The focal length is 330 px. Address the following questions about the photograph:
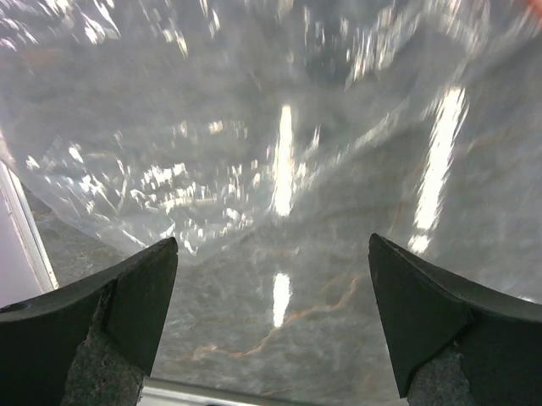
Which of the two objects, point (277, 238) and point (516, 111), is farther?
point (277, 238)

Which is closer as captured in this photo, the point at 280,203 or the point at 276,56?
the point at 276,56

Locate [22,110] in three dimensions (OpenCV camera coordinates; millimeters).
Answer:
(-184, -68, 238)

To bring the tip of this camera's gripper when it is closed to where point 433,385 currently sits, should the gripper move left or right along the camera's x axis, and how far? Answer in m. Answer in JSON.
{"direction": "right", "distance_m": 0.044}

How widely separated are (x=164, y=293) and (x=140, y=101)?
0.477ft

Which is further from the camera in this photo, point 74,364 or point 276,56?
point 276,56

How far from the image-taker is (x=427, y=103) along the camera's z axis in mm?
194

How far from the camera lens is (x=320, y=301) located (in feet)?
0.899

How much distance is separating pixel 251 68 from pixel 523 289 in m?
0.246

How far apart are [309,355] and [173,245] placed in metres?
0.217

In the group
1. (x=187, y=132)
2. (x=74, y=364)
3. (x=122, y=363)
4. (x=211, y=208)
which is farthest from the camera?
(x=211, y=208)

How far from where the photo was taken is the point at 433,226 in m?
0.228

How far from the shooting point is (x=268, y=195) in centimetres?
23.8

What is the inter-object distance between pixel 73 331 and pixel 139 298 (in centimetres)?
3.4

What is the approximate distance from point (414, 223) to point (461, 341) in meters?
0.164

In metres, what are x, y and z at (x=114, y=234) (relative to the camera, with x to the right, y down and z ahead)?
(-0.135, 0.025, 0.277)

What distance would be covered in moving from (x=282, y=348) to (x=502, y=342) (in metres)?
0.269

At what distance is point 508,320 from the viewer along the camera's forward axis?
63 mm

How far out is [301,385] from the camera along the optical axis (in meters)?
0.326

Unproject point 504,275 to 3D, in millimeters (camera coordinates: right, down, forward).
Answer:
(164, 51, 236)

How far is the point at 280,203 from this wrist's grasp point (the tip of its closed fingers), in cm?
9.2

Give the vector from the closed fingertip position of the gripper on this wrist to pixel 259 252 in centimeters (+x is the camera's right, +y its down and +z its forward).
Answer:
(-1.1, 1.9, 11.2)

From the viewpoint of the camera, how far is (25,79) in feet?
0.743

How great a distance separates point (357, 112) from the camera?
20.2cm

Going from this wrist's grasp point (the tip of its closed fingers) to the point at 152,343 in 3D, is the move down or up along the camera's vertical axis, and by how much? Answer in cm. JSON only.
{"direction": "down", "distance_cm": 3.2}

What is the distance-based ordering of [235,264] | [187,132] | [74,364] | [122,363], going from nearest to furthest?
[74,364] < [122,363] < [187,132] < [235,264]

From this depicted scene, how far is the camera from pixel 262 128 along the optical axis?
0.710 ft
